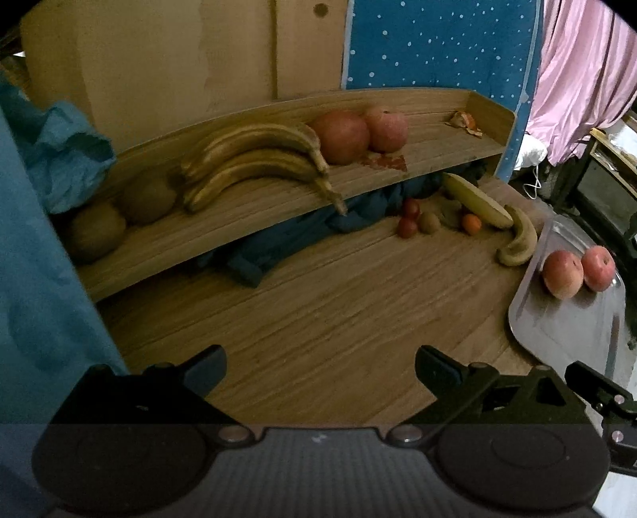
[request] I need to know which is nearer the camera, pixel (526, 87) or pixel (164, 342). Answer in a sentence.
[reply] Pixel (164, 342) is closer to the camera.
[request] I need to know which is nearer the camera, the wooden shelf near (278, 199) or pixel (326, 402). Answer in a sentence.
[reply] Pixel (326, 402) is closer to the camera.
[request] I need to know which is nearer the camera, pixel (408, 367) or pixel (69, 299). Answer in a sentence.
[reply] Pixel (69, 299) is closer to the camera.
